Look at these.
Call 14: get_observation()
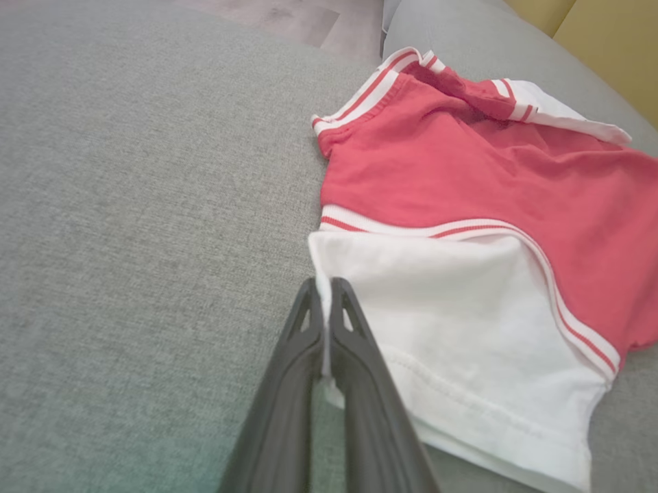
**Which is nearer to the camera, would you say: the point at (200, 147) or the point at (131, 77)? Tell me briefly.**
The point at (200, 147) is in front.

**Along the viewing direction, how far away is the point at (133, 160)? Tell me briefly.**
The camera is 0.158 meters from the point at (133, 160).

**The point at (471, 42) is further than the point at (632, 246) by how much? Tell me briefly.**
Just about 0.479 meters.

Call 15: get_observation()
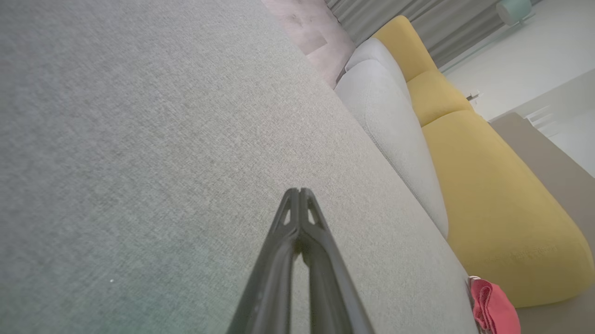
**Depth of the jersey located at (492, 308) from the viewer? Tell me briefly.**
Approximately 0.407 meters.

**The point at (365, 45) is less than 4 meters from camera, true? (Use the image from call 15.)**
yep

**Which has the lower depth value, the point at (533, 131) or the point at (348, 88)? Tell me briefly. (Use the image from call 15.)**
Should be the point at (348, 88).

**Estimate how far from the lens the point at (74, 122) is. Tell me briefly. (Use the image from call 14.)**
I'd say 0.167 meters.

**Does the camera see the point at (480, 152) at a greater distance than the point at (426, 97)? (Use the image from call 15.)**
nope

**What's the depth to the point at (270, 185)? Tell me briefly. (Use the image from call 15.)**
0.179 meters from the camera.

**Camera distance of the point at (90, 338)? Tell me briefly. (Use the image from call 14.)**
Looks like 0.108 meters.

